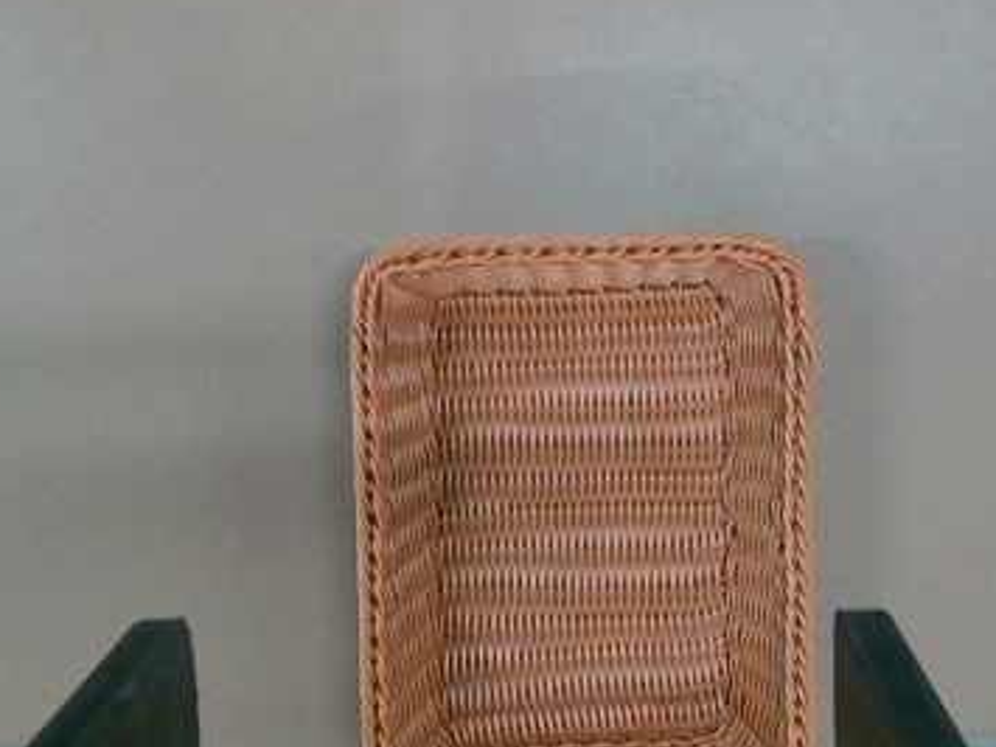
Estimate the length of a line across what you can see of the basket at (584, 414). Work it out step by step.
Real size ~ 24.2 cm
Opposite edges: (359, 551), (808, 544)
Size in the image = sqrt((808 - 359)**2 + (551 - 544)**2) = 449 px
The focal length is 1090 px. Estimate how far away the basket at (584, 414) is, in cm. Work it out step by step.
Distance from the camera = focal length * real size / size in the image = 1090 * 24.2 / 449 = 58.7 cm
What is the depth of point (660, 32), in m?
0.63
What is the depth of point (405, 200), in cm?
63.2
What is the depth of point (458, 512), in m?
0.64
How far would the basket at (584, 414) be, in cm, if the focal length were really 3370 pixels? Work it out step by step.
Distance from the camera = focal length * real size / size in the image = 3370 * 24.2 / 449 = 181.6 cm
